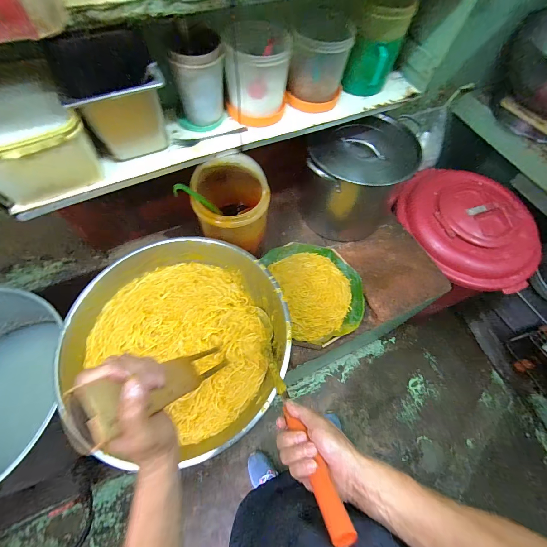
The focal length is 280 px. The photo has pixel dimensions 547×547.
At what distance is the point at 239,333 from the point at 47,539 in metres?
1.164

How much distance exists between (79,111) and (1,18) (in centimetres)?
16.9

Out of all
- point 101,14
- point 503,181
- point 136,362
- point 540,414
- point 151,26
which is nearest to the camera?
point 136,362

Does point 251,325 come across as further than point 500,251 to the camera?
No

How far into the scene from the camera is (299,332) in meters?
0.723

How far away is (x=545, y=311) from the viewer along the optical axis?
122.2cm

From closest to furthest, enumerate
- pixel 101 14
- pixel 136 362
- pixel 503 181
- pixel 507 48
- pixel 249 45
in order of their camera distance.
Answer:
pixel 136 362, pixel 101 14, pixel 249 45, pixel 507 48, pixel 503 181

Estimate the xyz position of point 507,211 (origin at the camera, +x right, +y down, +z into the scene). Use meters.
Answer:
(0.813, -0.216, 0.956)

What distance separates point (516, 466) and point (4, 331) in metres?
1.878

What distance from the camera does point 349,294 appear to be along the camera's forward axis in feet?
2.575

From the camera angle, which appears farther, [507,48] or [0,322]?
[507,48]

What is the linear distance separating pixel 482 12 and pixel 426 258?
0.761 m

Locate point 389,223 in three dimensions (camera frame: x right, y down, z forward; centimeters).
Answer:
(37.6, -16.2, 89.2)

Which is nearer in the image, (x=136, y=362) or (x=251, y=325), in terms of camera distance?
(x=136, y=362)

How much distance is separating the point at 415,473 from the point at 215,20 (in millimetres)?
1568

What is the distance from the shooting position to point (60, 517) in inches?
39.80

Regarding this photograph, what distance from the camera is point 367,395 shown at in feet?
4.197

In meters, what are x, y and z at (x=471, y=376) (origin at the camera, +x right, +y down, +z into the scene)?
(0.930, 0.484, 1.294)

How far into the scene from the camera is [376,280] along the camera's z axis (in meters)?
0.880

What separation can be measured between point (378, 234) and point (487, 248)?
377mm

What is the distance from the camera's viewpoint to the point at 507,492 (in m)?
1.073

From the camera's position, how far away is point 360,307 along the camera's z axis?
0.763 m

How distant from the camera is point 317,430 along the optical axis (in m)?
0.365
